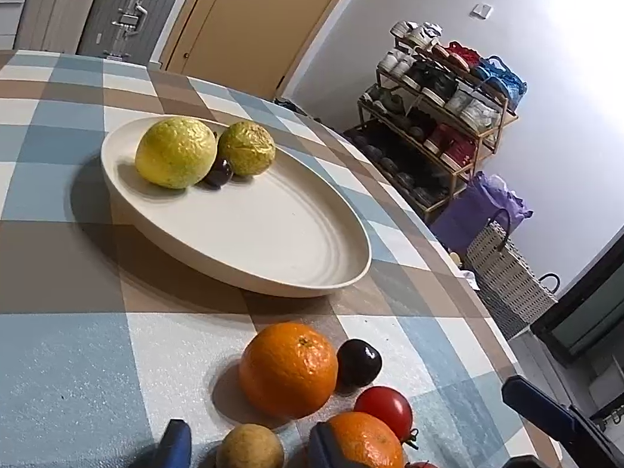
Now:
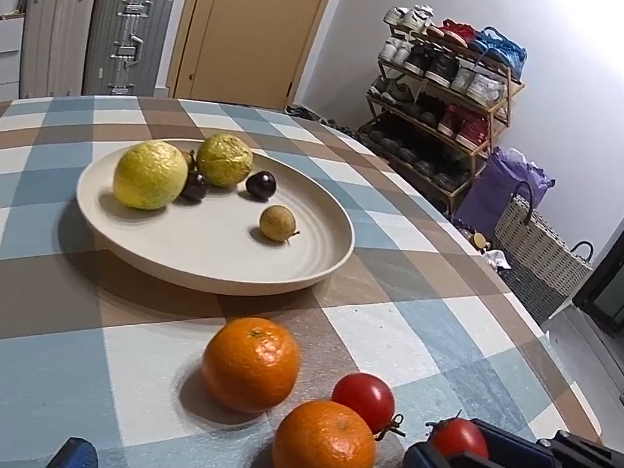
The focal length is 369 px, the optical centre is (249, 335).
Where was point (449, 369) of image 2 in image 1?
[442, 386]
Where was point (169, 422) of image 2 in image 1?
[202, 424]
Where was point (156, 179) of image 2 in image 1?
[187, 158]
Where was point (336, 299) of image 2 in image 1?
[348, 308]
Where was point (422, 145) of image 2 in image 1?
[405, 158]
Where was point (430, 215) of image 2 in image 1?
[422, 232]
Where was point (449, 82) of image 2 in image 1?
[444, 102]
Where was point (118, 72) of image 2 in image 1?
[116, 40]
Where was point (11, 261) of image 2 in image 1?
[17, 223]
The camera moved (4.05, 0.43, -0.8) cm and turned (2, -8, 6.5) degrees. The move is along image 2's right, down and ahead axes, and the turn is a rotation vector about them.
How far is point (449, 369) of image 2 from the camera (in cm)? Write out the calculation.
In image 1: (442, 386)
Lens distortion: too large to triangulate
Depth ≈ 22.7 cm
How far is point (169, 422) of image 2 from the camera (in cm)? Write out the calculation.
In image 1: (202, 424)
Lens distortion: small
Corrected for the turn = (202, 424) rotated by (-2, 8, -6.5) degrees = (265, 439)
Disparity in x = 265 - 169 = 96 px
Pixels from centre = 265 - 249 = 16 px
Depth = (focal length × move right - pixels from centre × move ahead) / disparity = (369 × 4.05 - 16 × (-0.8)) / 96 = (1494.45 - (-12.8)) / 96 = 1507.25 / 96 = 15.7 cm
